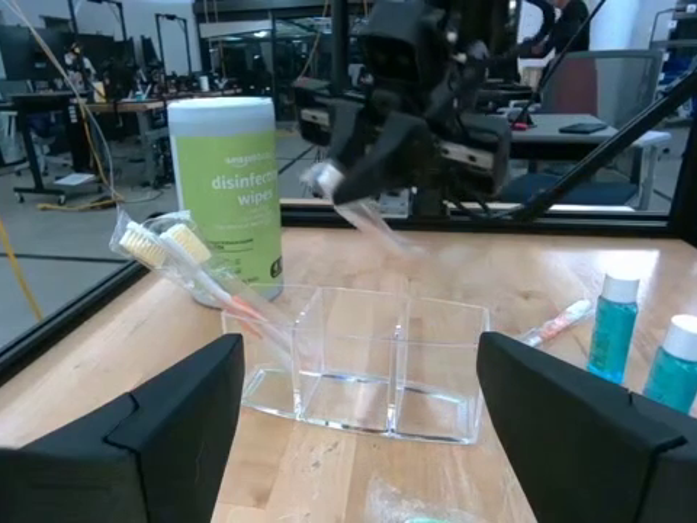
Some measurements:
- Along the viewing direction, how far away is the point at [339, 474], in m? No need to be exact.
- That's 0.31 m.
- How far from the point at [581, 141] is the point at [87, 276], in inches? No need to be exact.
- Straight line: 93 in.
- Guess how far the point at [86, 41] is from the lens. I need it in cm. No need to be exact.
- I'd say 345 cm.
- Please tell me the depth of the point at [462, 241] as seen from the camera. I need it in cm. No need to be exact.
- Around 70 cm.
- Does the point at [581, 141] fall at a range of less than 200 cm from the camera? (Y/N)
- Y
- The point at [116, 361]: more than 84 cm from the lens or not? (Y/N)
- N
